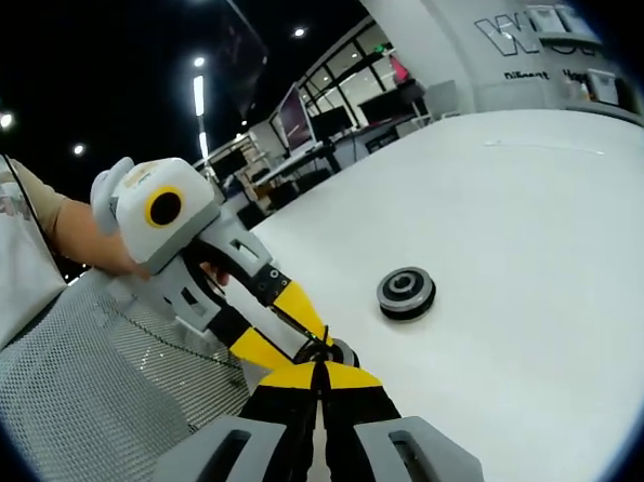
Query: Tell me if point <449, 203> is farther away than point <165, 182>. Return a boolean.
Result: true
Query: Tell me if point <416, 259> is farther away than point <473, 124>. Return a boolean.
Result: false
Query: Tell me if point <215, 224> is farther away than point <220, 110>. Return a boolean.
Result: false
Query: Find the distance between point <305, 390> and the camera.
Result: 0.071 m
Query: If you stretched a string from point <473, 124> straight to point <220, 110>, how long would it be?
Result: 3.684 m
